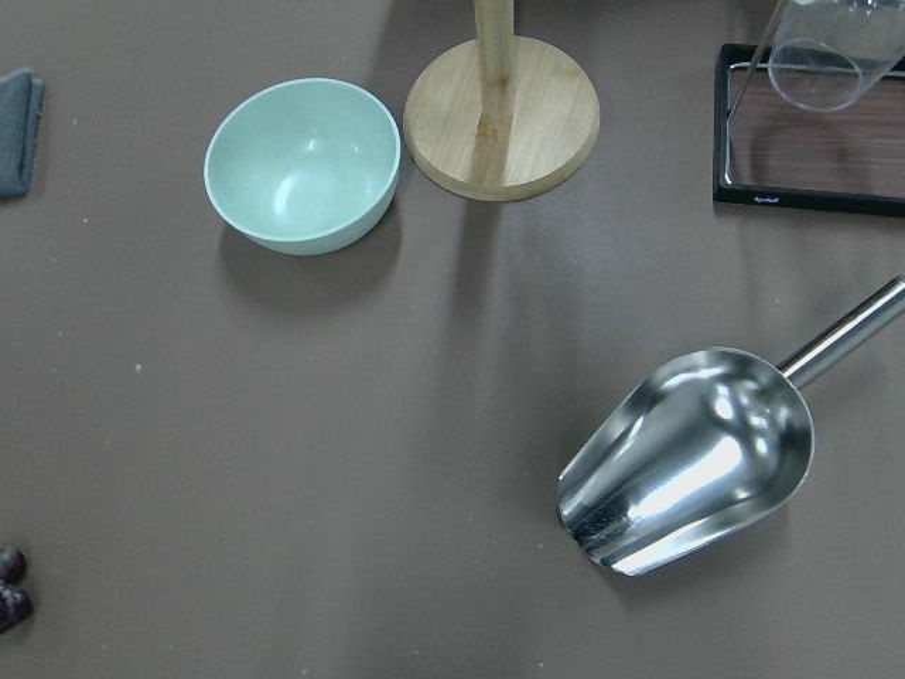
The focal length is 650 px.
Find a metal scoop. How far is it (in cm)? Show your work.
Position in the image: (709, 444)
Edge pixels: (710, 349), (781, 502)
Size in pixels = √((781 − 710)² + (502 − 349)²) = 169 px
Physical size ≈ 9.0 cm
Depth = focal length × physical size ÷ size in pixels = 650 × 9.0 ÷ 169 = 34.6 cm
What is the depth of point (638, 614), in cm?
36.7
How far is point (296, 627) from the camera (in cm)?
38.0
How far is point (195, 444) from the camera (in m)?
0.427
